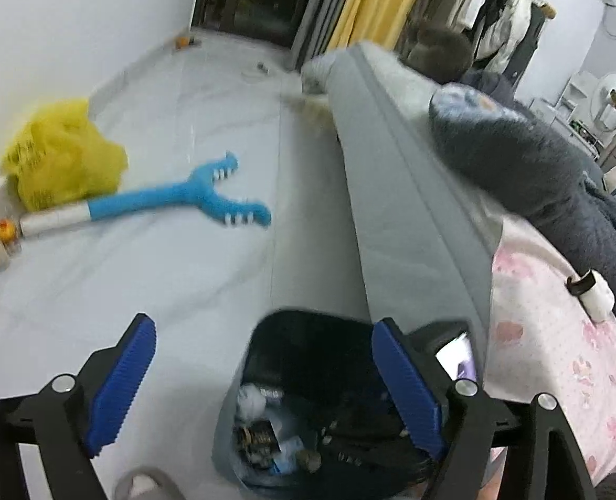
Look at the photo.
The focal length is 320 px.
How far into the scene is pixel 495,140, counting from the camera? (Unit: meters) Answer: 0.345 m or so.
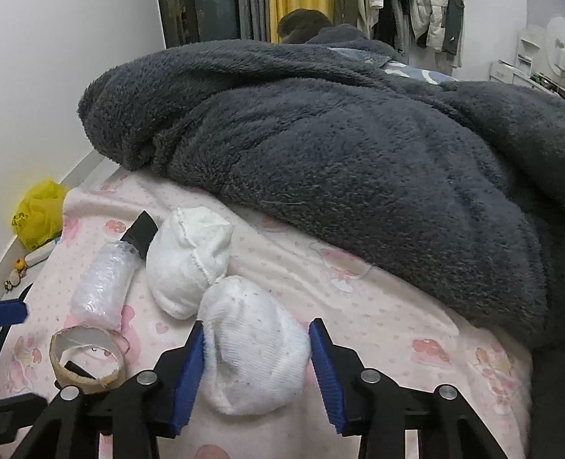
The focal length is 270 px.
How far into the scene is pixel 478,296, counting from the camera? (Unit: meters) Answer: 0.145 m or so.
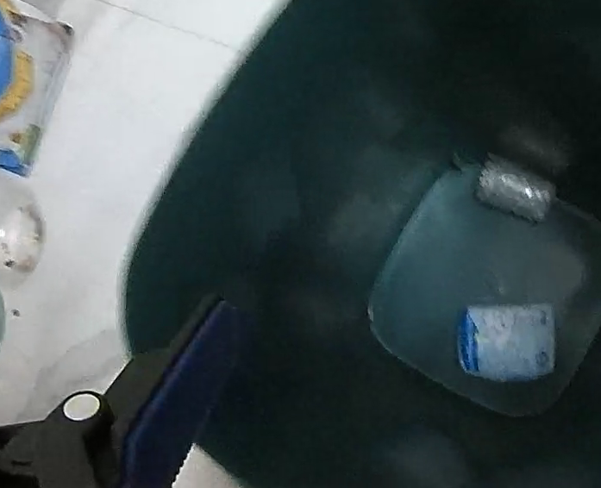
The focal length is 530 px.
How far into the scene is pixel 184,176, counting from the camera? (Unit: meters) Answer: 0.201 m or so.
